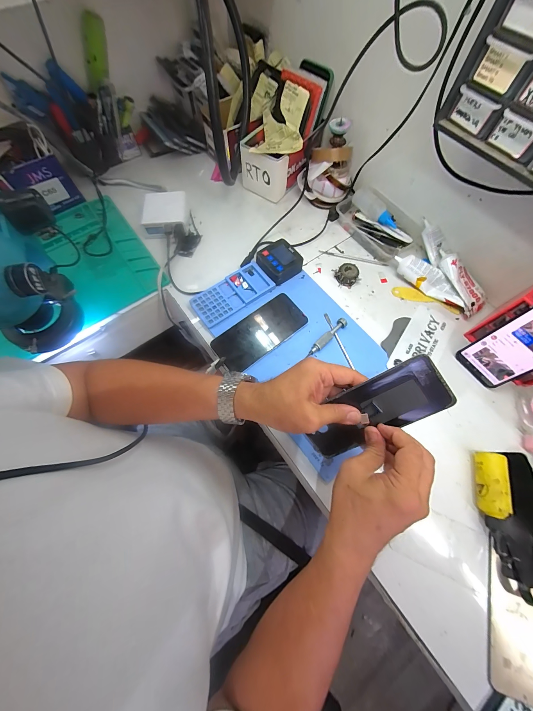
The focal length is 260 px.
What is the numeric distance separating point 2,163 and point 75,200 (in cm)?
11.4

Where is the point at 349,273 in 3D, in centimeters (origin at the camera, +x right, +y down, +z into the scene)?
(15.8, -15.6, 49.1)

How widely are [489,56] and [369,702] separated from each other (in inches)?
58.71

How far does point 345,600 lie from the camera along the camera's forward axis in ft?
0.805

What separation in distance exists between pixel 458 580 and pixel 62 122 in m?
1.074

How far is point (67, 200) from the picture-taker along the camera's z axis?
556 millimetres

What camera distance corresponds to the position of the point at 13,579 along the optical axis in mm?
151

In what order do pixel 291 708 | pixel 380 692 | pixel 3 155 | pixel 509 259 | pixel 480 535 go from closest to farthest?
pixel 291 708 < pixel 480 535 < pixel 509 259 < pixel 3 155 < pixel 380 692

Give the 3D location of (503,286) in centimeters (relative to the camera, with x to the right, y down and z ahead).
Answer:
(43.2, -12.6, 47.1)

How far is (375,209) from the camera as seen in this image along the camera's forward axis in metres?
0.519

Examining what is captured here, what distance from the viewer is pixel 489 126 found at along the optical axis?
0.287 metres

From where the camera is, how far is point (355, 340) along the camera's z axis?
45.6 centimetres

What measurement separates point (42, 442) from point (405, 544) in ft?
1.466

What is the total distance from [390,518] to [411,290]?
0.416 m

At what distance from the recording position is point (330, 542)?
256 millimetres

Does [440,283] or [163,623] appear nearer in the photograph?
[163,623]

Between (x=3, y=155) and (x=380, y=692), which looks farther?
(x=380, y=692)

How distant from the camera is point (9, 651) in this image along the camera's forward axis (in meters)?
0.131

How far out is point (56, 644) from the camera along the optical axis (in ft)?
0.475

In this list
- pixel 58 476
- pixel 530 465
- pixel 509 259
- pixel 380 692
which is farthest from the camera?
pixel 380 692

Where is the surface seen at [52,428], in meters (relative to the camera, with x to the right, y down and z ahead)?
(-0.221, 0.075, 0.267)

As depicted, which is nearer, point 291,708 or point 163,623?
point 163,623

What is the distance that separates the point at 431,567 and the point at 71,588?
15.84 inches
